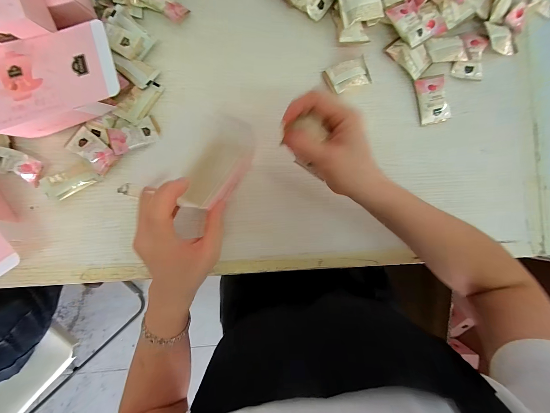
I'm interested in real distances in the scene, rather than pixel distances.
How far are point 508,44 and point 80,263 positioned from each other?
68.3 cm

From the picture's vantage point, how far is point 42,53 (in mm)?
254

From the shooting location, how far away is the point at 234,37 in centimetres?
35.4

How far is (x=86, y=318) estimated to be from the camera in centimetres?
100.6

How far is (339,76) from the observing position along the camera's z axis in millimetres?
329

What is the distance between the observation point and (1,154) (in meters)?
0.286

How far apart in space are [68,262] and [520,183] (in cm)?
65.7

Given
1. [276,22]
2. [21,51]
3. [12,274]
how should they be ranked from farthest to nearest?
[276,22] > [12,274] > [21,51]

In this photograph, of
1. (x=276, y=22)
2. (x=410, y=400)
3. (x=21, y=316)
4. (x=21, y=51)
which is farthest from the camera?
(x=21, y=316)

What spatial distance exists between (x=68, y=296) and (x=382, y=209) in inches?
53.29

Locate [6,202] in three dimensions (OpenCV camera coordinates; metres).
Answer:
(-0.340, -0.005, 0.297)

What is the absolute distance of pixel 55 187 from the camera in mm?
301

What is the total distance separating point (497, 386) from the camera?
180 mm

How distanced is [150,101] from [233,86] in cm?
12.2

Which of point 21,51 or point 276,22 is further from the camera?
point 276,22

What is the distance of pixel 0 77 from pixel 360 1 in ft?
1.437

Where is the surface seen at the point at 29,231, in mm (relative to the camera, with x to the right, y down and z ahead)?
(-315, 32, 301)

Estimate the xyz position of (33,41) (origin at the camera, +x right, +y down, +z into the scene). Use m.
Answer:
(-0.260, -0.177, 0.253)

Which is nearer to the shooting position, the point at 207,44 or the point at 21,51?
the point at 21,51

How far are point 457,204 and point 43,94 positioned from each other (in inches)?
22.28

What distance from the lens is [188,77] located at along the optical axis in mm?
338

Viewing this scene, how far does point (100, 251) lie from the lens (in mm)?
307

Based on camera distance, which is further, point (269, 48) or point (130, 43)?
point (269, 48)
